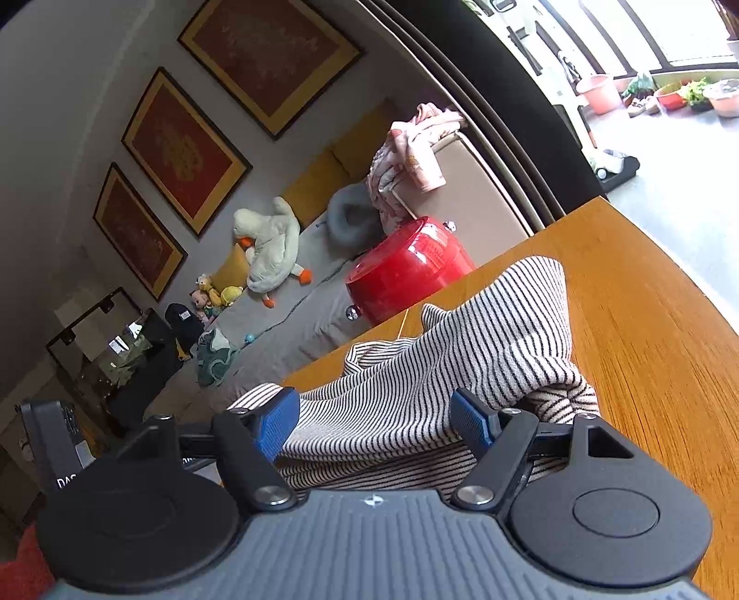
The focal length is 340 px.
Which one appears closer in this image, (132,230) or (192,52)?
(192,52)

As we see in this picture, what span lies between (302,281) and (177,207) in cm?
121.5

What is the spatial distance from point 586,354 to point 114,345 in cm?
337.5

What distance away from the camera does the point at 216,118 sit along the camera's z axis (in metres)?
1.69

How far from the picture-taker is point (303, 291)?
182.6 cm

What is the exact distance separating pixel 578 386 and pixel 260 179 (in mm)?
2051

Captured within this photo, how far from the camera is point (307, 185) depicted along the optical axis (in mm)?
1725

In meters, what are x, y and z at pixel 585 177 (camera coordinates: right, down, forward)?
(0.896, -0.573, 1.172)

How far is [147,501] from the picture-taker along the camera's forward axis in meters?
0.05

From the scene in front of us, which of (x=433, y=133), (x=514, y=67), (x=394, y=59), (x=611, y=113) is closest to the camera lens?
(x=433, y=133)

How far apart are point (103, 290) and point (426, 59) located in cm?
359.2

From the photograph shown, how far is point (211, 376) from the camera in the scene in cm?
187.7

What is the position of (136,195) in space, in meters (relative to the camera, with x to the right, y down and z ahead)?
(-1.847, -0.923, 2.097)

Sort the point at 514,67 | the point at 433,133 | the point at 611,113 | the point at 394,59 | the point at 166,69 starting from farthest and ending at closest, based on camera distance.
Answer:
1. the point at 611,113
2. the point at 166,69
3. the point at 394,59
4. the point at 514,67
5. the point at 433,133

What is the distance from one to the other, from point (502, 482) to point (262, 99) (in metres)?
2.06

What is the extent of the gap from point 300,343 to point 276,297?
772 millimetres

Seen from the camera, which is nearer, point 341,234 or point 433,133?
point 433,133

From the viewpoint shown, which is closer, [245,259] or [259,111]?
[259,111]

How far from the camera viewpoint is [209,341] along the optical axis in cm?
217.6

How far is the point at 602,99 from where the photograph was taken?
2.25 m

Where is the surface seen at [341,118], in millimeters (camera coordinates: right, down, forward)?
(-169, -1003, 1565)

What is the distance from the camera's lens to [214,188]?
1940 millimetres

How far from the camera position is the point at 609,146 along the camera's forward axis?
1.71 meters
